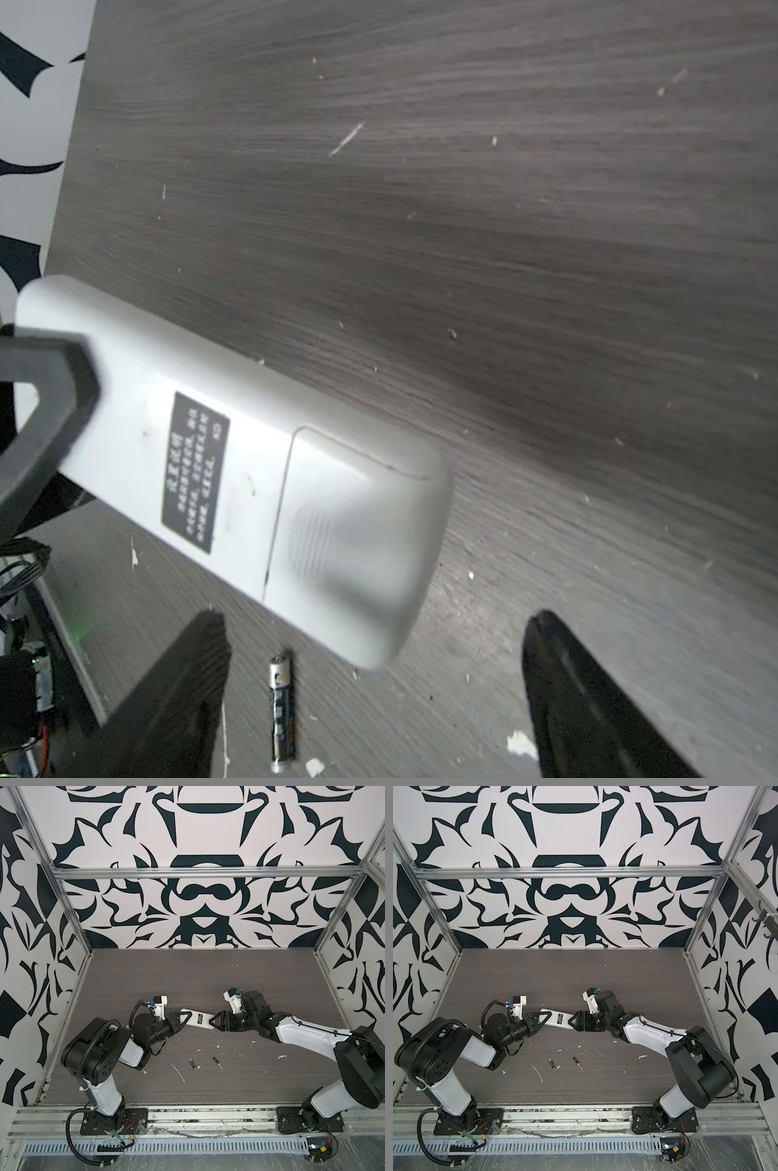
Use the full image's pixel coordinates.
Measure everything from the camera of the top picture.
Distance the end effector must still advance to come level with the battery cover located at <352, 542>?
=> Still 0.5 in.
